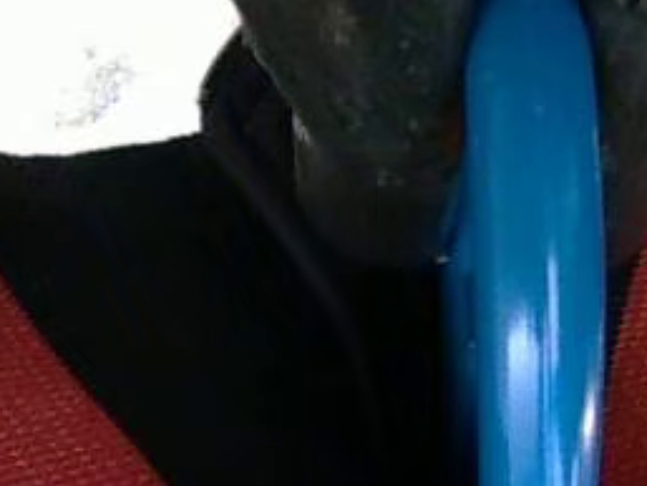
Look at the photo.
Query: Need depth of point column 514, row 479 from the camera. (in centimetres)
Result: 7.2
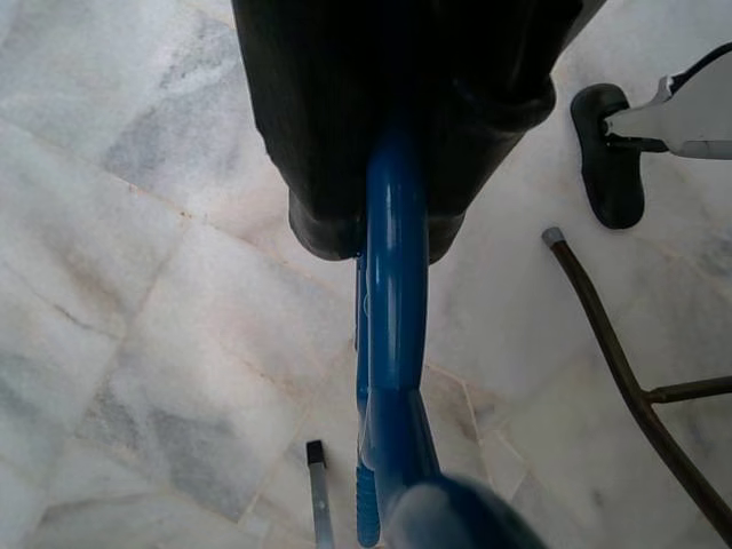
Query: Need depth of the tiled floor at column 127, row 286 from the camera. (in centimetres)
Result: 63.0
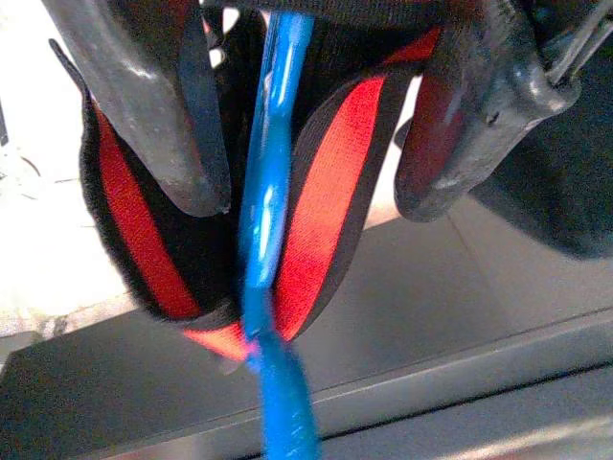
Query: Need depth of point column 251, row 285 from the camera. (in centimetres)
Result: 10.0
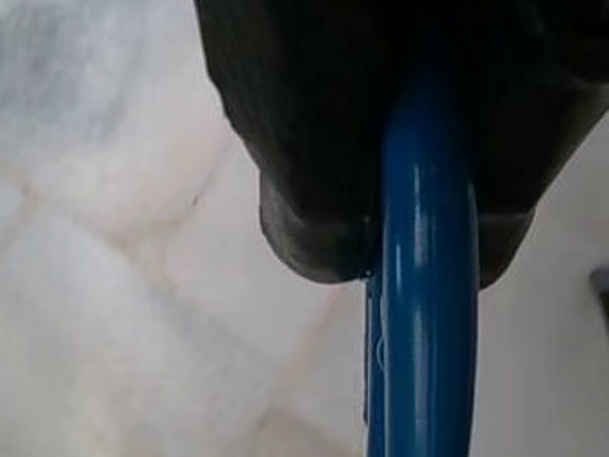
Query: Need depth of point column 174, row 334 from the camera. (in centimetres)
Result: 64.7
